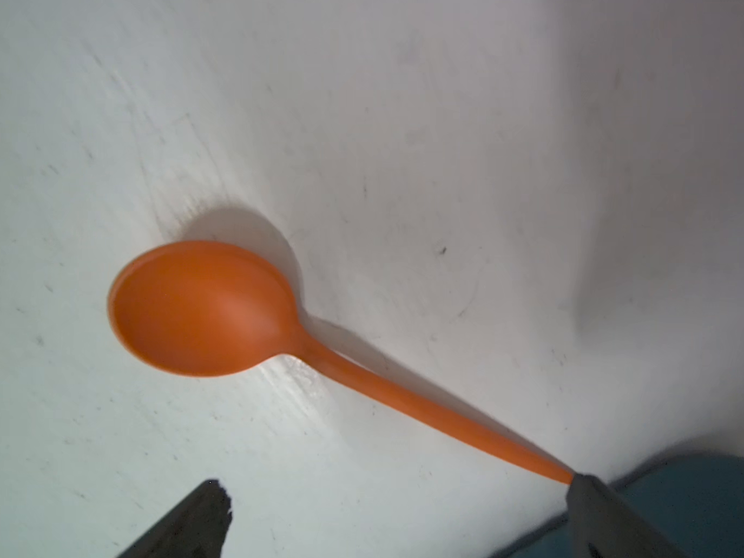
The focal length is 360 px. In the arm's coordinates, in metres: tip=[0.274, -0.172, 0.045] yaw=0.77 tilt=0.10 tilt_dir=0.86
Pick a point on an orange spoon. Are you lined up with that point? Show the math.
Orange spoon: at (204, 316)
Going straight down, the gripper lands at: (394, 398)
Error right in the image ≈ -0.052 m
Error up in the image ≈ 0.037 m
Image right, in the arm's axes = (cos(yaw), sin(yaw)) = (cos(0.77), sin(0.77)) = (0.718, 0.696)
Image up, in the arm's axes = (-sin(yaw), cos(yaw)) = (-0.696, 0.718)
Move = error right * image right + error up * image up = -0.052 * (0.718, 0.696) + 0.037 * (-0.696, 0.718) = (-0.063, -0.010) m
New position = tip + move = (0.274, -0.172) + (-0.063, -0.010) = (0.211, -0.182) m
Length of the move = sqrt((-0.063)^2 + (-0.010)^2) = 0.064 m
Lined up (within 0.02 m)? 0.064 >= 0.02, so no
